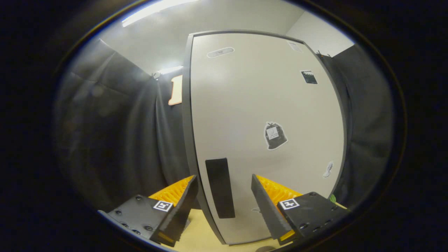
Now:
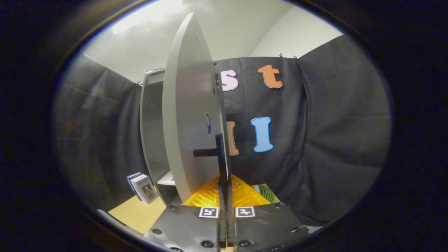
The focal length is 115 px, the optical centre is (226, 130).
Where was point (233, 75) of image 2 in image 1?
hidden
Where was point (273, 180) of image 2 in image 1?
hidden
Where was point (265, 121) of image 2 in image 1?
hidden
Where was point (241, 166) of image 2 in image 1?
hidden
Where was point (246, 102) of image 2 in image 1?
hidden
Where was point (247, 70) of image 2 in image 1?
hidden
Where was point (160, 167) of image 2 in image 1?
hidden
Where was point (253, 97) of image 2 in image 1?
hidden
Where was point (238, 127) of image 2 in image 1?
hidden
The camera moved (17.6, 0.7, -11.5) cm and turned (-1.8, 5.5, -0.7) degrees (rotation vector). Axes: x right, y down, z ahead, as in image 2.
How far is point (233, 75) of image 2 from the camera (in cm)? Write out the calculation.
In image 1: hidden, so can't triangulate
Estimated depth ≈ 83.6 cm
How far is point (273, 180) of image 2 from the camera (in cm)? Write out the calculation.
In image 1: hidden, so can't triangulate
Estimated depth ≈ 87.2 cm
